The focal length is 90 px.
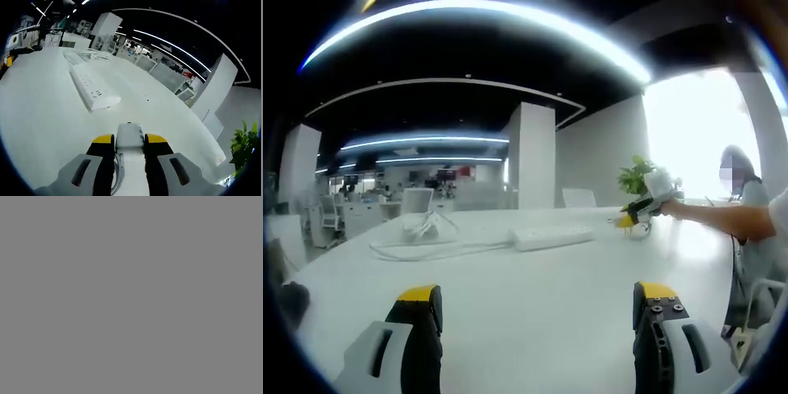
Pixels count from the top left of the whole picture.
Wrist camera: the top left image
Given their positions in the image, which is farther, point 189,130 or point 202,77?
point 202,77

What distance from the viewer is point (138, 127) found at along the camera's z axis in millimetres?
121

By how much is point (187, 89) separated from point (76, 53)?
5.004ft

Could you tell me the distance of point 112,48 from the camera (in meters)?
2.986

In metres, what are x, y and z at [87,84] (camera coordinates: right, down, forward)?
(-0.107, -0.034, 0.201)

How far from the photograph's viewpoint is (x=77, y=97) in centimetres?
18.7

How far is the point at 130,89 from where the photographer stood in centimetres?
36.6

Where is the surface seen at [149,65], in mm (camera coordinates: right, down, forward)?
(430, -691, 1713)

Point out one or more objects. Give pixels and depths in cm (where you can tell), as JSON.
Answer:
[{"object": "power strip", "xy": [91, 85], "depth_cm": 20.1}, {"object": "white charger", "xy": [129, 134], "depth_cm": 10.8}, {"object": "cable", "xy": [95, 54]}]

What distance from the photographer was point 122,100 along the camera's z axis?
0.272 meters

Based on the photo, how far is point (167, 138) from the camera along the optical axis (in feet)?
0.735

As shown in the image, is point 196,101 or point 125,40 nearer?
point 196,101

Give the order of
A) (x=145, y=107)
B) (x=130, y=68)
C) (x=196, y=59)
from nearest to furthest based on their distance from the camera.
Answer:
(x=145, y=107) < (x=130, y=68) < (x=196, y=59)

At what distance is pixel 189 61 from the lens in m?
3.379

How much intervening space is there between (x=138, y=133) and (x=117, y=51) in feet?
11.117

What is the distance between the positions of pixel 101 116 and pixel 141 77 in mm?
503

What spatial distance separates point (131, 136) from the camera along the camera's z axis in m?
0.105

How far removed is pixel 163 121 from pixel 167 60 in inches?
191.90
